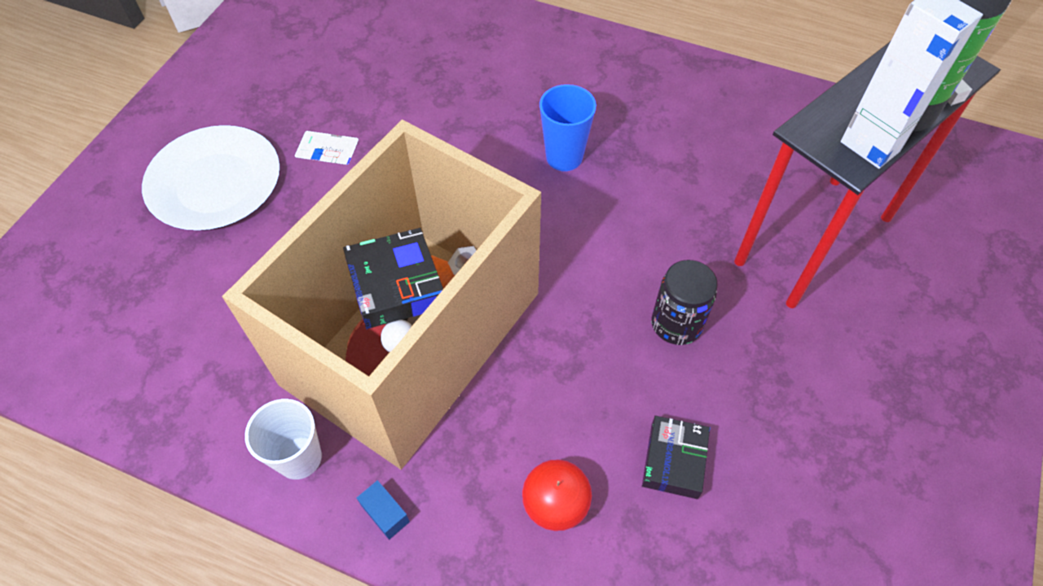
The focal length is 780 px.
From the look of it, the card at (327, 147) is 121.1 centimetres from the camera.
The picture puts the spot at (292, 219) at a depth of 114.1 centimetres.
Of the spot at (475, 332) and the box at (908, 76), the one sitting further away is the spot at (475, 332).
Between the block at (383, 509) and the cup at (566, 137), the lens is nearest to the block.
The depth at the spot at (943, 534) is 90.3 centimetres.
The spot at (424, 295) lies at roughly 87.1 centimetres from the camera.
